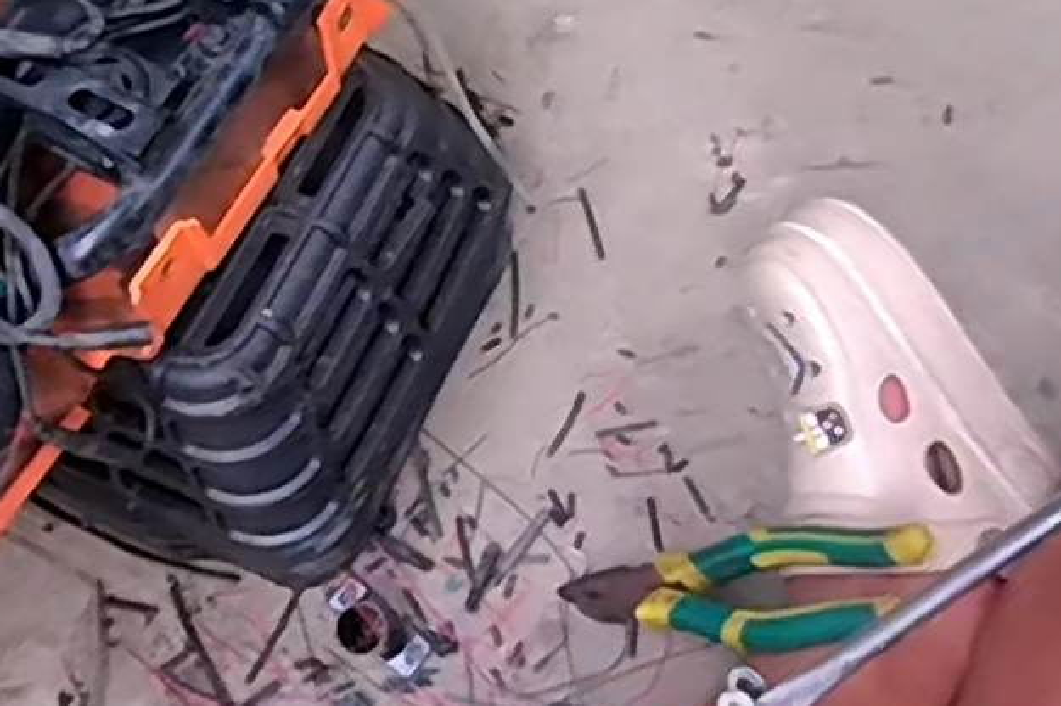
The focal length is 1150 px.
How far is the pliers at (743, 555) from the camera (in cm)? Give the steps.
Opposite edges: (567, 602), (890, 602)
Real size across the view ≈ 15.2 cm
Apparent size = 890 - 567 = 323 px
Distance from the camera = focal length · real size / apparent size = 1150 · 15.2 / 323 = 54.1 cm
